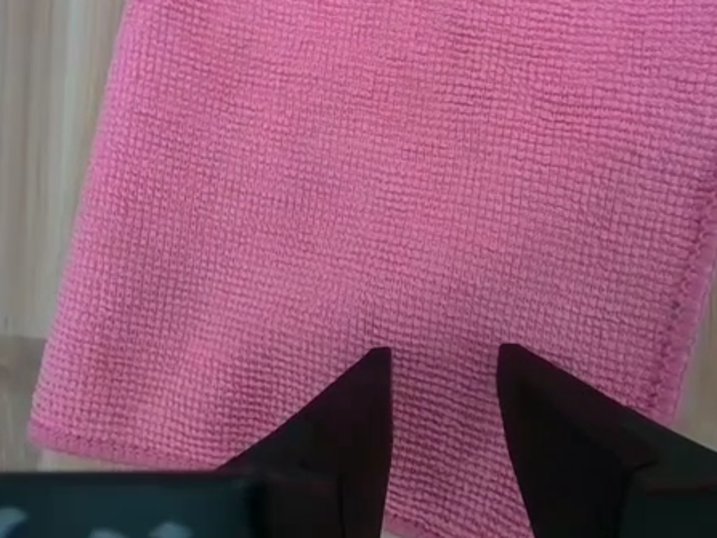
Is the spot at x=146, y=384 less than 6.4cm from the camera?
No
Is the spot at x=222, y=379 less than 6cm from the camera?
No
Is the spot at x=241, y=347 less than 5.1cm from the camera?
No
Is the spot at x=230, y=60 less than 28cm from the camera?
Yes
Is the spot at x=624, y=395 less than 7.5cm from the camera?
No
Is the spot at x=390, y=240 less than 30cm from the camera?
Yes
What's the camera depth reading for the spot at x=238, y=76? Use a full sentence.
From the lens, the spot at x=238, y=76 is about 13cm away.
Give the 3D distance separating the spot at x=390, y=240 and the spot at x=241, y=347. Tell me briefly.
Straight-line distance, the spot at x=390, y=240 to the spot at x=241, y=347: 4cm.
